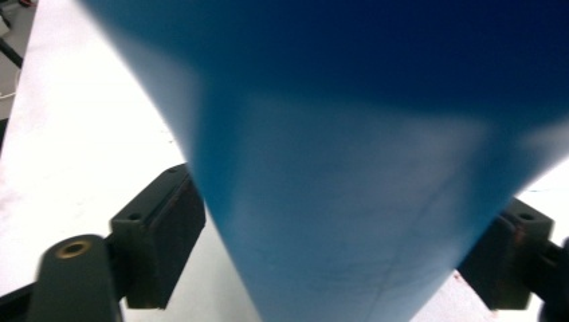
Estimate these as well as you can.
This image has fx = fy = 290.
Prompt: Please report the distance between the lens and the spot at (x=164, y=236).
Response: 7cm.

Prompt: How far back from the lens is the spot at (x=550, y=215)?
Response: 17cm.

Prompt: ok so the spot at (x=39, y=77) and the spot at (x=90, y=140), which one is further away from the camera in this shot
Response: The spot at (x=39, y=77).

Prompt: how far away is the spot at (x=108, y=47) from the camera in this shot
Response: 30cm.

